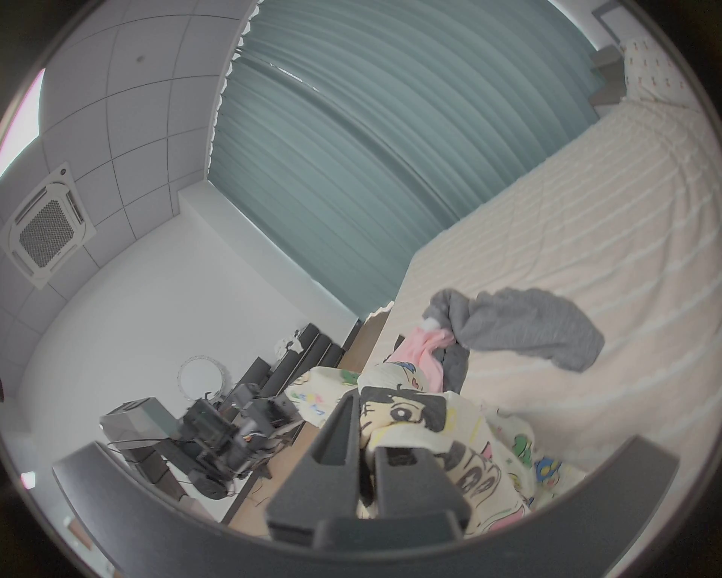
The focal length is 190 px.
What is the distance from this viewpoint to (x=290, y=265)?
7.420 feet

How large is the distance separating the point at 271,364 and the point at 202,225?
6.017 ft

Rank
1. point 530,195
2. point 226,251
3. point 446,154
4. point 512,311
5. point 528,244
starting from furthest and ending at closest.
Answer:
point 226,251 → point 446,154 → point 530,195 → point 528,244 → point 512,311

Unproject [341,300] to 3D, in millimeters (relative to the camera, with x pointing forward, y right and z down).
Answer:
(2390, -234, 137)

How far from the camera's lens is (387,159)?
1211 mm

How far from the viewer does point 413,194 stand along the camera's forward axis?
4.264 feet

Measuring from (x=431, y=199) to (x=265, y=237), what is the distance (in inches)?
75.70

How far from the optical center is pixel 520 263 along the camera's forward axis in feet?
1.440

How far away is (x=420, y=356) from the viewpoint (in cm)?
40.6

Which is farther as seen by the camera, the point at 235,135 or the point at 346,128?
the point at 235,135

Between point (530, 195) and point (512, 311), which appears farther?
point (530, 195)

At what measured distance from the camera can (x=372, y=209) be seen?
59.55 inches

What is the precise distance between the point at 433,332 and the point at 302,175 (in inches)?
67.04

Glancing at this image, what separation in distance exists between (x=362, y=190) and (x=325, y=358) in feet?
5.603

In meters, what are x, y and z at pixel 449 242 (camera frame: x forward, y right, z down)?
(0.964, 0.471, -0.248)

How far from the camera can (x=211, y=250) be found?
2.054m

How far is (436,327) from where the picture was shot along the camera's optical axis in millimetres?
439

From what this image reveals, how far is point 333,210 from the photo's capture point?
5.458 ft

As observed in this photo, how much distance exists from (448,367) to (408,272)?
2.767ft

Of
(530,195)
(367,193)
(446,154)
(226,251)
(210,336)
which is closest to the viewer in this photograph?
(530,195)

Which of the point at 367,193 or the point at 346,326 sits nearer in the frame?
the point at 367,193

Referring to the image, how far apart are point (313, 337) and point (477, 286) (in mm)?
1863

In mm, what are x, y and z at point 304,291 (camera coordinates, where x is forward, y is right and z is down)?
(2242, -662, 24)
